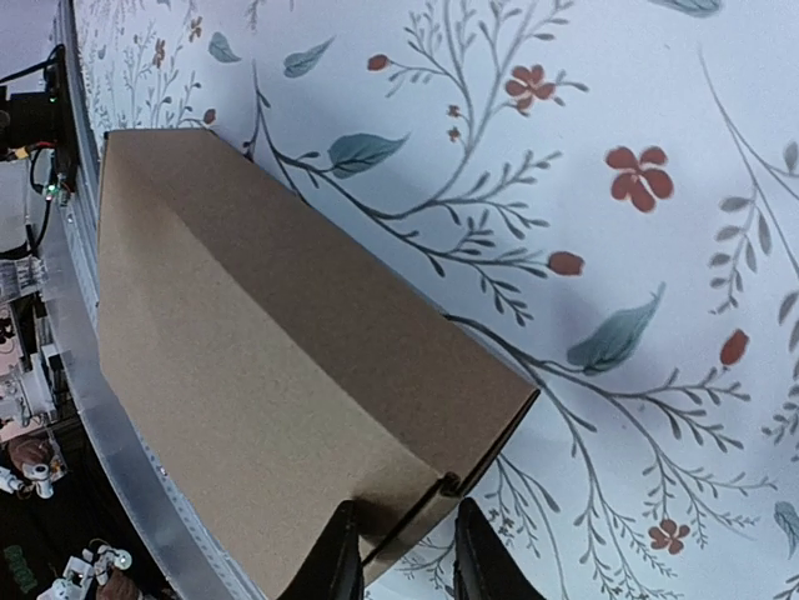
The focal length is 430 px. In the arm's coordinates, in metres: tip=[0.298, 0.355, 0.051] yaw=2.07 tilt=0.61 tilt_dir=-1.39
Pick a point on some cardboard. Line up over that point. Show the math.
Cardboard: pixel (292, 384)
Spot straight below the gripper: (406, 517)
Gap right in the picture ≈ -0.027 m
Gap up in the picture ≈ 0.032 m
Picture right, in the arm's axes = (cos(yaw), sin(yaw)) = (cos(2.07), sin(2.07)) = (-0.479, 0.878)
Picture up, in the arm's axes = (-sin(yaw), cos(yaw)) = (-0.878, -0.479)
Move = gap right · picture right + gap up · picture up = -0.027 · (-0.479, 0.878) + 0.032 · (-0.878, -0.479) = (-0.015, -0.039) m
New position = tip + move = (0.298, 0.355) + (-0.015, -0.039) = (0.283, 0.316) m
Length of the move = √((-0.015)² + (-0.039)²) = 0.042 m
Lined up already (within 0.02 m)? 0.042 ≥ 0.02, so no
